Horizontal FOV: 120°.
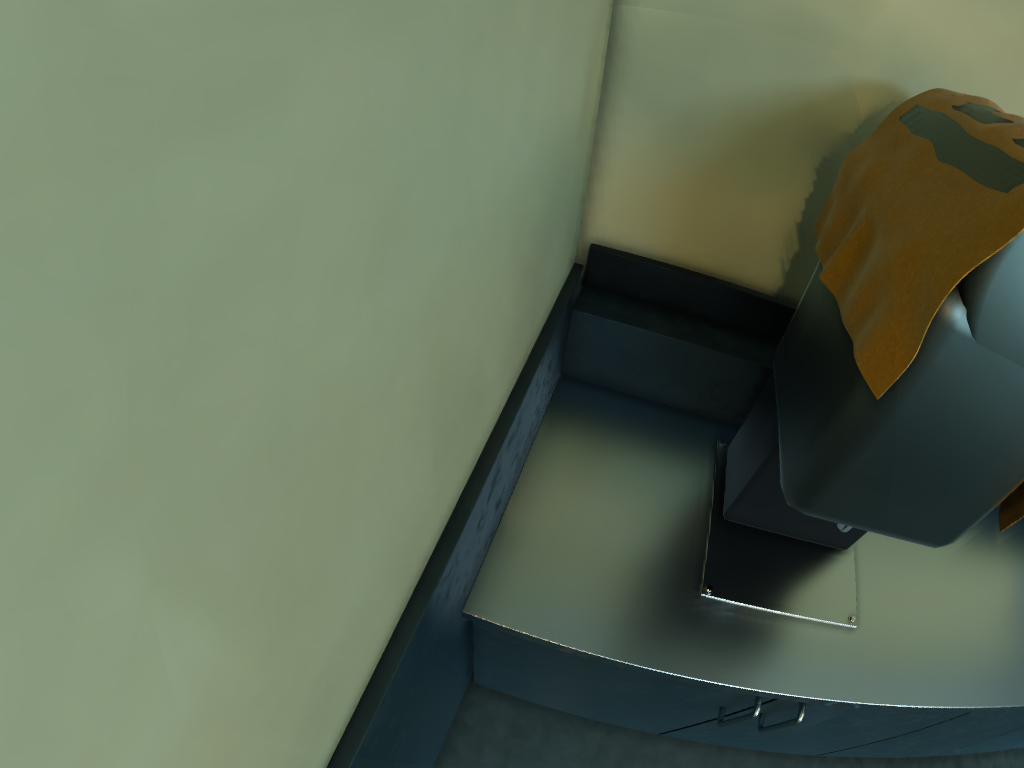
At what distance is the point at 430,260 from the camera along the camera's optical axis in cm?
28.2

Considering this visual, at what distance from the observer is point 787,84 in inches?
21.47

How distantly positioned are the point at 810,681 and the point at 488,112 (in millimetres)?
814

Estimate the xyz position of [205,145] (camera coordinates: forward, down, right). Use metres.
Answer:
(0.106, -0.066, -0.085)

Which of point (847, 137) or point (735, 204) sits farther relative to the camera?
point (735, 204)

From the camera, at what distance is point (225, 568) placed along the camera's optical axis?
16.4 cm

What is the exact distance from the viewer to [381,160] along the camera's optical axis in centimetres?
19.6

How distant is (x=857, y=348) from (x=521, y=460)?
553mm

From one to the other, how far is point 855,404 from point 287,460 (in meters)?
0.458

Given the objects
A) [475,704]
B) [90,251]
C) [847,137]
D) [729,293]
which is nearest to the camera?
[90,251]

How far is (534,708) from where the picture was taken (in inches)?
44.09

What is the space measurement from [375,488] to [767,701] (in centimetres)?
78.7

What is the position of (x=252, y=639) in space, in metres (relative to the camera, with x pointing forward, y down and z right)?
(0.190, 0.123, -0.125)

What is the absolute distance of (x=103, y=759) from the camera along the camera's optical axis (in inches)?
3.68

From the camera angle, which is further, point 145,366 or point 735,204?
point 735,204

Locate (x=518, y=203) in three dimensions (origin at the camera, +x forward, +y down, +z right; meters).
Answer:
(0.424, -0.164, 0.006)

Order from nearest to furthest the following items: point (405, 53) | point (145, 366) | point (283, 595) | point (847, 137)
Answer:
point (145, 366), point (405, 53), point (283, 595), point (847, 137)

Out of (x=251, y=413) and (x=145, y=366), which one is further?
(x=251, y=413)

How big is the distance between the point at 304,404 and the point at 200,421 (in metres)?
0.061

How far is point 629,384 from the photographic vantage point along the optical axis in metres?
0.914

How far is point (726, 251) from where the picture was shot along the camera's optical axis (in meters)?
0.769

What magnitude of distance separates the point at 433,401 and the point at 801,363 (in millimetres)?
451

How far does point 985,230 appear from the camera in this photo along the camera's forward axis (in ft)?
0.735
